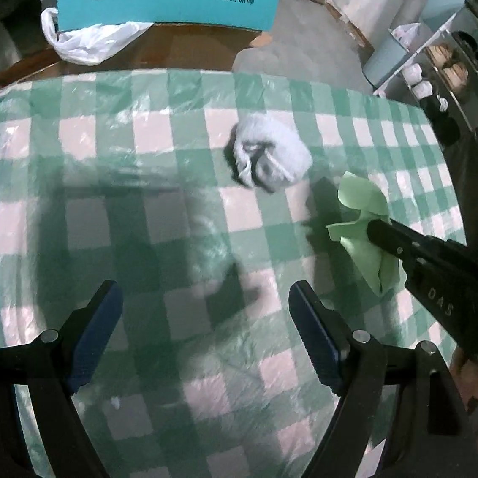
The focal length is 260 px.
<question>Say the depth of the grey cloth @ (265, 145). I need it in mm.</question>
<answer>169 mm</answer>
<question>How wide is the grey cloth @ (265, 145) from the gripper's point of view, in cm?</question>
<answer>5.6 cm</answer>
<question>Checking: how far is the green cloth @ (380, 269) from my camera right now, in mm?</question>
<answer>161 mm</answer>
